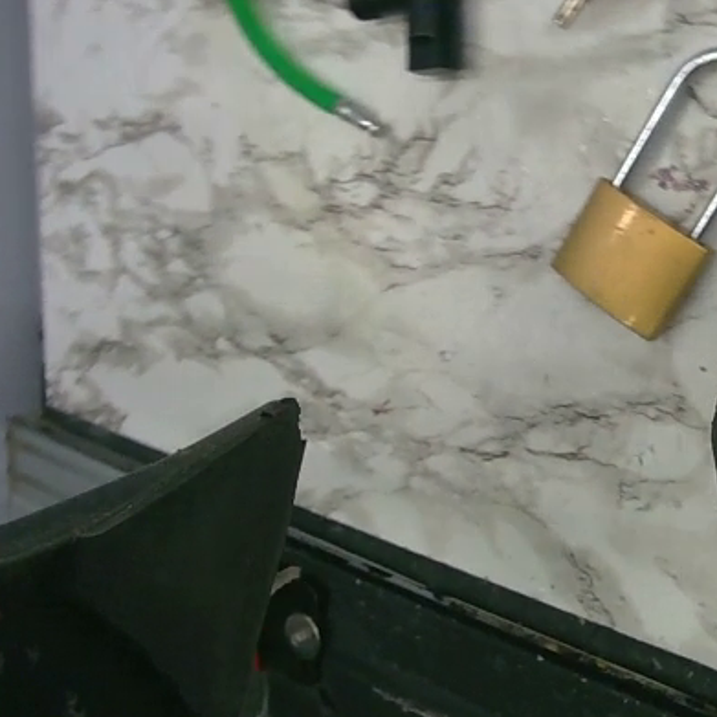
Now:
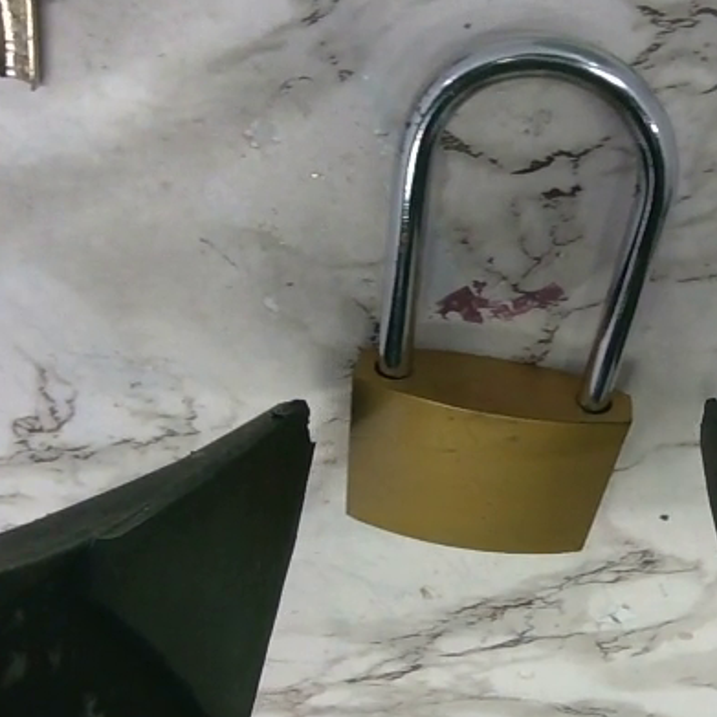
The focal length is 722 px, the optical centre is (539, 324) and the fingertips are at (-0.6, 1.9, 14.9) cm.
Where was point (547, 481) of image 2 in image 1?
[654, 269]
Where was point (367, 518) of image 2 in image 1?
[560, 268]
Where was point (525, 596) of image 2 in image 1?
[598, 410]
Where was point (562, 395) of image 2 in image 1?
[683, 231]
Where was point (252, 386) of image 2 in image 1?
[550, 190]
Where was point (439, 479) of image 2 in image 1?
[605, 247]
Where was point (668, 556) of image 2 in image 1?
[693, 409]
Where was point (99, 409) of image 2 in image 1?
[478, 181]
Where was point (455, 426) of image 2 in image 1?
[628, 214]
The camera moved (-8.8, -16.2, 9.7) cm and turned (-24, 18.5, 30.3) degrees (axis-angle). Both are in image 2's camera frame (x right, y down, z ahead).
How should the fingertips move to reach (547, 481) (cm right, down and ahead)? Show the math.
Match in image 1: (654, 269)
Lens distortion: small
Corrected for the turn = (654, 269) rotated by (24, -18.5, -30.3) degrees = (287, -50)
Disparity in y = -50 - 481 = -531 px
Pixels from centre = -50 - 324 = -374 px
Depth = (focal length * move down - pixels from centre * move ahead) / disparity = (722 * (-16.2) - (-374) * 9.7) / (-531) = (-11696.4 - (-3627.8)) / (-531) = -8068.6 / (-531) = 15.2 cm
Right of the camera = (x - centre x) * depth / focal length = (547 - 539) * 15.2 / 722 = 0.2 cm
Down from the camera = (y - centre y) * depth / focal length = (481 - 324) * 15.2 / 722 = 3.3 cm
From the fingertips = (right, down, depth) - fingertips = (0.2, 3.3, 15.2) - (-0.6, 1.9, 14.9) = (0.8, 1.4, 0.3) cm
Is that point where the fingertips would close? maybe
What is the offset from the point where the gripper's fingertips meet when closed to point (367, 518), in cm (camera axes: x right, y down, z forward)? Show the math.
Match in image 1: (560, 268)
Lens distortion: small
Corrected for the turn = (560, 268) rotated by (24, -18.5, -30.3) degrees = (187, -1)
Disparity in y = -1 - 518 = -519 px
Pixels from centre = -1 - 324 = -325 px
Depth = (focal length * move down - pixels from centre * move ahead) / disparity = (722 * (-16.2) - (-325) * 9.7) / (-519) = (-11696.4 - (-3152.5)) / (-519) = -8543.9 / (-519) = 16.5 cm
Right of the camera = (x - centre x) * depth / focal length = (367 - 539) * 16.5 / 722 = -3.9 cm
Down from the camera = (y - centre y) * depth / focal length = (518 - 324) * 16.5 / 722 = 4.4 cm
From the fingertips = (right, down, depth) - fingertips = (-3.9, 4.4, 16.5) - (-0.6, 1.9, 14.9) = (-3.3, 2.5, 1.6) cm
Is that point where the fingertips would close? no
